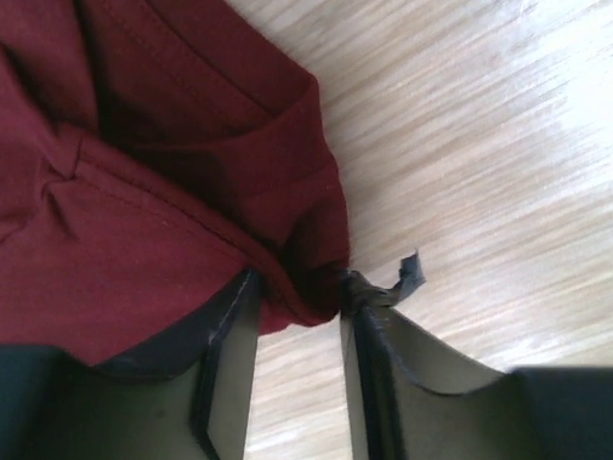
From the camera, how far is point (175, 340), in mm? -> Approx. 90 millimeters
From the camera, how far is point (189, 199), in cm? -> Approx. 14.4 centimeters
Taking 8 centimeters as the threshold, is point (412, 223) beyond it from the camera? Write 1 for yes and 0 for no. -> 1
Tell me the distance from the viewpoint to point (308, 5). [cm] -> Approx. 12.2 centimeters
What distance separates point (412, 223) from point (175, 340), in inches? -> Approx. 3.2 inches
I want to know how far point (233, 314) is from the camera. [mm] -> Approx. 106 millimeters
